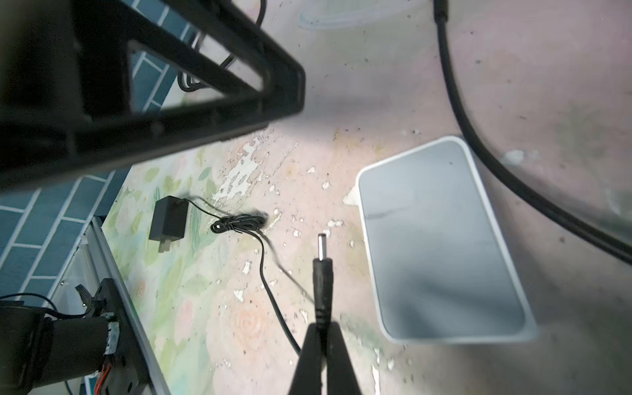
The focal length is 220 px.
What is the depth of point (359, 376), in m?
0.145
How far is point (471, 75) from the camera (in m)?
0.159
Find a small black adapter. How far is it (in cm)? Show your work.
Location: (170, 210)
Endpoints: (163, 251), (173, 196)
Size in the image = √((173 - 163)² + (251 - 196)²) = 56 px
Real size ≈ 7.5 cm
Depth = focal length × real size / size in the image = 220 × 7.5 / 56 = 29.5 cm
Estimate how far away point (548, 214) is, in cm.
12.0
